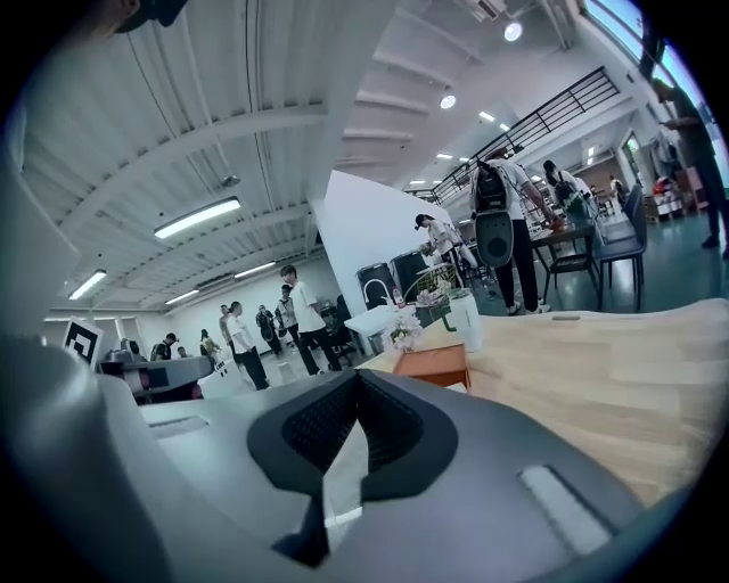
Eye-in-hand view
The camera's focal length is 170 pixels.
1. How far is the box at <433, 366> from me, looking through this camera? Use feet. Format: JSON
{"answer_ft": 1.6}
2. Check which of the point at <322, 157> and the point at <353, 186> is farther from the camera. Format: JSON
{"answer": "point at <353, 186>"}
3. Distance of the point at <254, 271> from the lens? Use feet. Format: JSON
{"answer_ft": 15.3}
4. the depth at the point at <379, 134>? Use feet. Format: JSON
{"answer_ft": 16.5}
5. Estimate how far from the lens the point at <303, 310> is. Use feet. Format: JSON
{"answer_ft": 6.5}
6. The point at <226, 207> from the box at <433, 366>, distance? Use feet. Format: JSON
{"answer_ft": 7.9}
